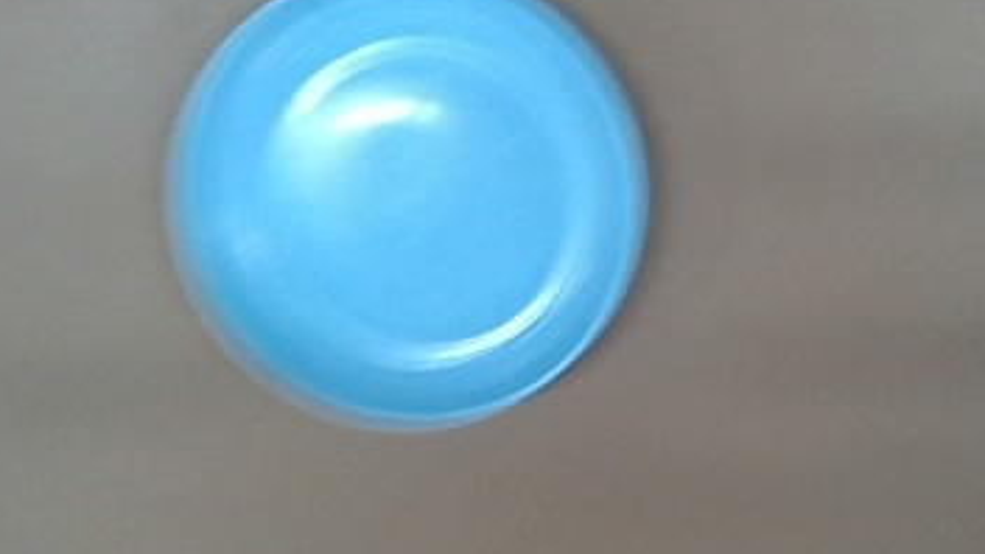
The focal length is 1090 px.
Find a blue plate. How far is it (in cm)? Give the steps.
Position in the image: (409, 172)
Endpoints: (169, 194), (645, 194)
Size in the image = 645 - 169 = 476 px
True size: about 20.4 cm
Depth = focal length * true size / size in the image = 1090 * 20.4 / 476 = 46.7 cm
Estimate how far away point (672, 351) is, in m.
0.501
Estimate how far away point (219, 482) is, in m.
0.510
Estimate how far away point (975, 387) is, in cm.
50.7
